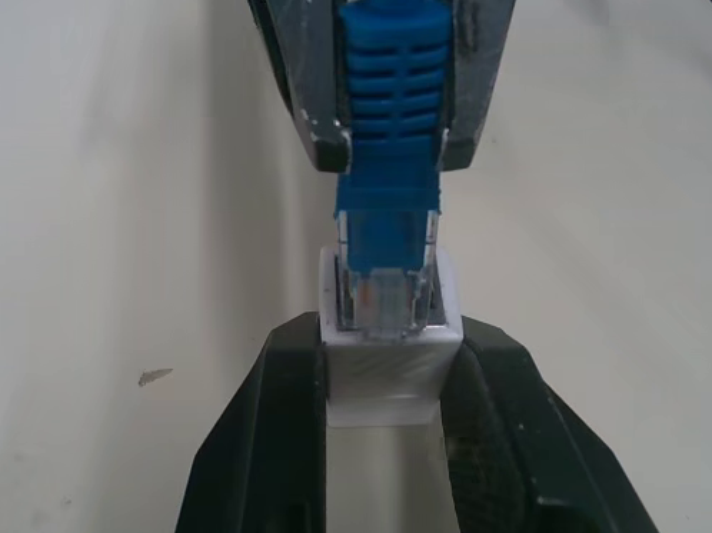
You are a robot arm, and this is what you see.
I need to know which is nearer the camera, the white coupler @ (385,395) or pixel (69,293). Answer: That's the white coupler @ (385,395).
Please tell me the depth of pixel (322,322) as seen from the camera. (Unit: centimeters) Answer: Roughly 8.3 cm from the viewpoint.
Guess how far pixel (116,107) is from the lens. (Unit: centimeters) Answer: Estimated at 15.7 cm.
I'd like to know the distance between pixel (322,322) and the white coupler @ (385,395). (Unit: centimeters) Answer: Best guess: 1.8 cm.
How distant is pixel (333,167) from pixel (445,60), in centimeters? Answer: Close to 1.6 cm.
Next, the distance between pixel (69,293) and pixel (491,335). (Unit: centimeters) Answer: About 9.1 cm apart.
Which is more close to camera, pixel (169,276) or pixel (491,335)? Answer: Looks like pixel (491,335).
